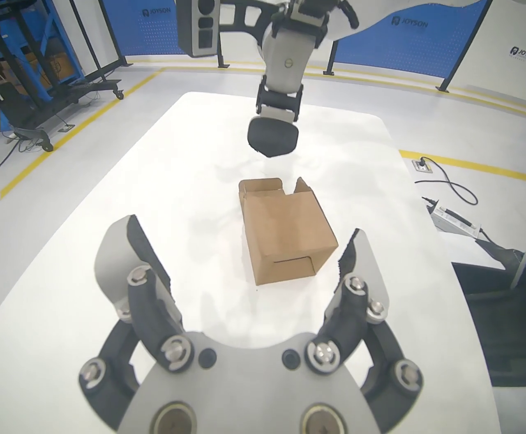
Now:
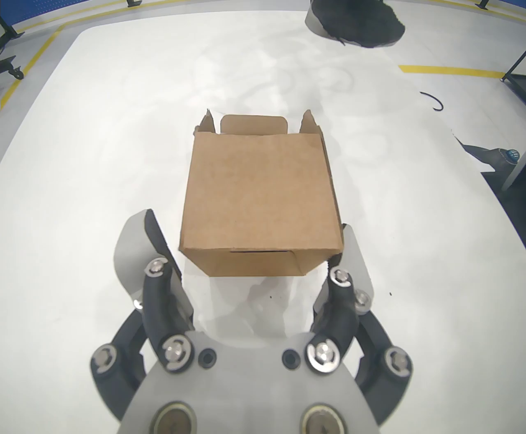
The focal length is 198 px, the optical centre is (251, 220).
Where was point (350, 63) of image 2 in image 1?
[364, 155]
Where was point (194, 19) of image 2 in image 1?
hidden
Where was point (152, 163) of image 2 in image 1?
[210, 191]
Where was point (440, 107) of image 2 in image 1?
[475, 202]
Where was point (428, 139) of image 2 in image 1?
[407, 220]
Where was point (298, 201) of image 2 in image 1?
[281, 227]
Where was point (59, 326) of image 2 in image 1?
hidden
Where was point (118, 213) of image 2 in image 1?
[182, 215]
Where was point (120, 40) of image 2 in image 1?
[210, 107]
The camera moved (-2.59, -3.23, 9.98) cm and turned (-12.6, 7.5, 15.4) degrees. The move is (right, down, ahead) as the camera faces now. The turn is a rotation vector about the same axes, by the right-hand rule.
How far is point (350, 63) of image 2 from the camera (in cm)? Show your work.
In image 1: (364, 155)
Lens distortion: too large to triangulate
Estimated depth ≈ 31.0 cm
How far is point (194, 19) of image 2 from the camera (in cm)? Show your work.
In image 1: hidden, so can't triangulate
Estimated depth ≈ 37.2 cm
